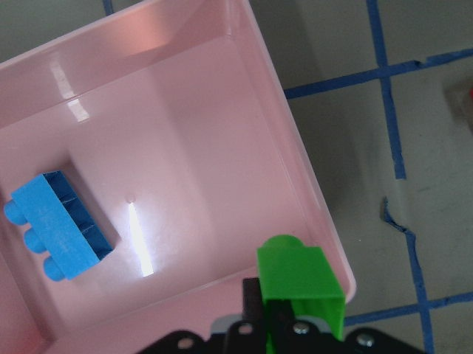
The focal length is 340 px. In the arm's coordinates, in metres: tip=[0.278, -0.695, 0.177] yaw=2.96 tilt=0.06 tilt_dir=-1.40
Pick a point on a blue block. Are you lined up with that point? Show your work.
Blue block: at (64, 230)
Where the gripper would land: (254, 225)
Offset right in the image ≈ -0.172 m
Offset up in the image ≈ 0.006 m
Image right, in the arm's axes = (cos(yaw), sin(yaw)) = (cos(2.96), sin(2.96)) = (-0.984, 0.181)
Image up, in the arm's axes = (-sin(yaw), cos(yaw)) = (-0.181, -0.984)
Move = offset right * image right + offset up * image up = -0.172 * (-0.984, 0.181) + 0.006 * (-0.181, -0.984) = (0.168, -0.037) m
Target = tip + move = (0.278, -0.695) + (0.168, -0.037) = (0.446, -0.732) m
Distance to move = sqrt(0.168^2 + (-0.037)^2) = 0.172 m
Lined up (within 0.02 m)? 0.172 >= 0.02, so no
